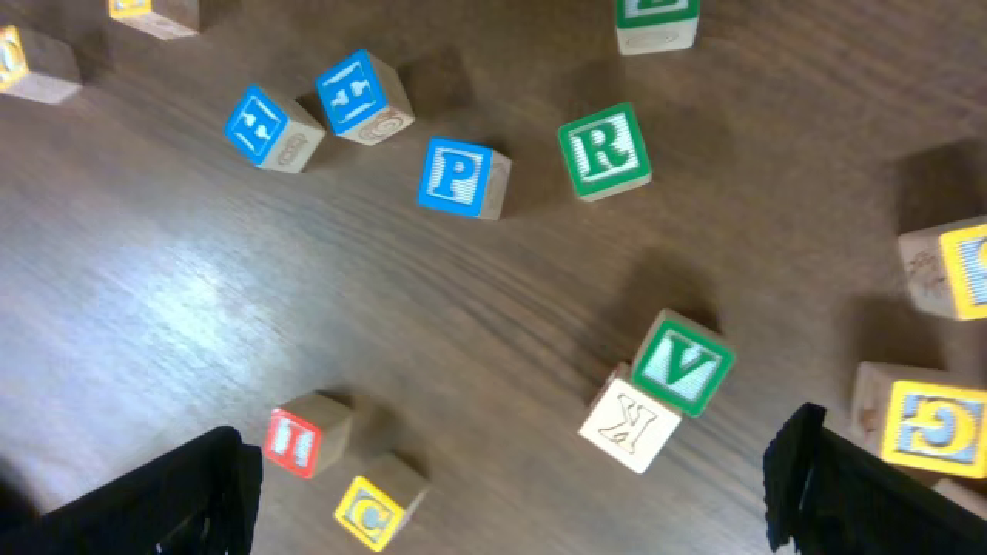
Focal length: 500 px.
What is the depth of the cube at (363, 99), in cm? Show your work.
Real size ≈ 4.1 cm
Opposite edges: (344, 60), (384, 140)
Size in the image = √((384 − 344)² + (140 − 60)²) = 89 px
Depth = focal length × real size ÷ size in the image = 500 × 4.1 ÷ 89 = 23.0 cm
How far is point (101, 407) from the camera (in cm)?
34.3
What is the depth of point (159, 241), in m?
0.32
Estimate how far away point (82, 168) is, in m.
0.33
